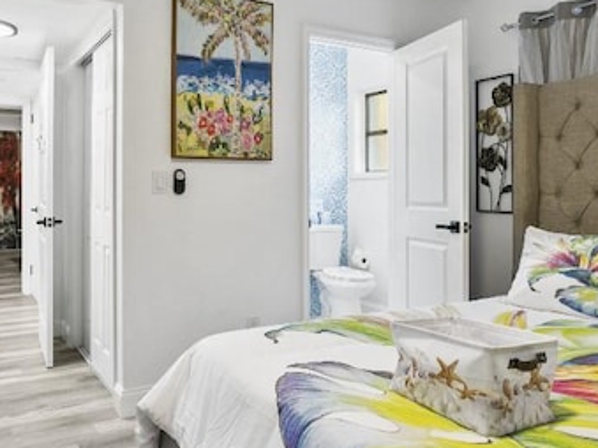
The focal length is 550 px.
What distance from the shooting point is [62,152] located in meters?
3.96

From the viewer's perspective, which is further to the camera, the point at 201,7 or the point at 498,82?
the point at 498,82

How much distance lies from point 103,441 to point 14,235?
6.96m

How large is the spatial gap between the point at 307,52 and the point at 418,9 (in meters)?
0.92

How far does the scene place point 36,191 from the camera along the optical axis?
4845 millimetres

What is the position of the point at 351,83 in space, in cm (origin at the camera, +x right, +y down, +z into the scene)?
(46, -125, 486)

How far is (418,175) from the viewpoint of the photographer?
3.39 m

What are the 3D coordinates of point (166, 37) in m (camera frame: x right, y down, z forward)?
(-0.68, -0.95, 2.73)

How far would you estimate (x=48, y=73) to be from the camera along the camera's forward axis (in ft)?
10.9

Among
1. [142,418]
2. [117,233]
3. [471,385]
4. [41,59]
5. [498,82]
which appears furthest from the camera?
[41,59]

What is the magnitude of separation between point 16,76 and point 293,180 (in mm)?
2871

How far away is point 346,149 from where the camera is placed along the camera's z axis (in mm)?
4904

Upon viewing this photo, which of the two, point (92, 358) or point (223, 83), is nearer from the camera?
point (223, 83)

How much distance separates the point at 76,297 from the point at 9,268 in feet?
12.5

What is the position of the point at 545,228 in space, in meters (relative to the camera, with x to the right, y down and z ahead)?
(1.29, 0.01, 3.00)

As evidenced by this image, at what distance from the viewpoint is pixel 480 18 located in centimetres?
358

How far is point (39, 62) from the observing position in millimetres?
4216

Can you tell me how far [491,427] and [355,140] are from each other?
152 inches

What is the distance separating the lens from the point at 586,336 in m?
1.94

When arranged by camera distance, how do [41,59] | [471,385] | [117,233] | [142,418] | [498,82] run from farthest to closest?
[41,59], [498,82], [117,233], [142,418], [471,385]

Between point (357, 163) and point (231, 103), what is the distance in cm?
209

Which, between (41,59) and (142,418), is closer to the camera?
(142,418)

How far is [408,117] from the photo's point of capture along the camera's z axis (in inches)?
137
